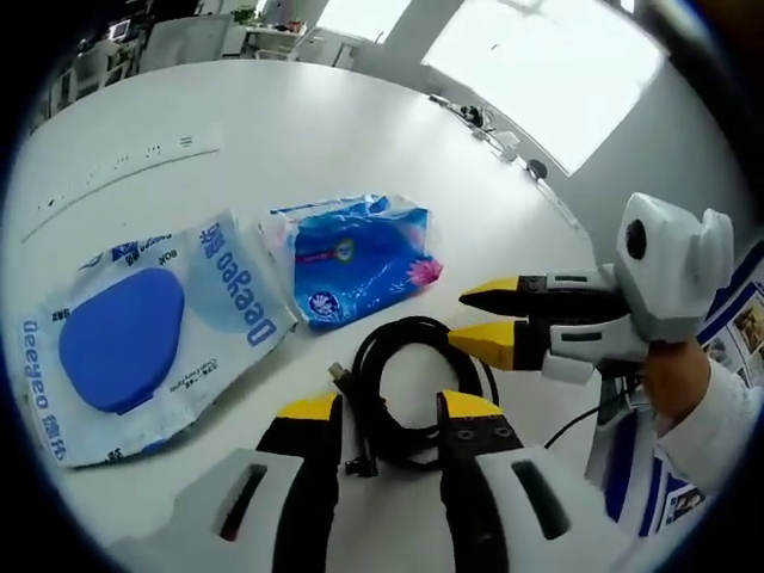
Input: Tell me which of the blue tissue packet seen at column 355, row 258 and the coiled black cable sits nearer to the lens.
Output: coiled black cable
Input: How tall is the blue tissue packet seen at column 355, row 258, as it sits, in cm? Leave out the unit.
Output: 4.5
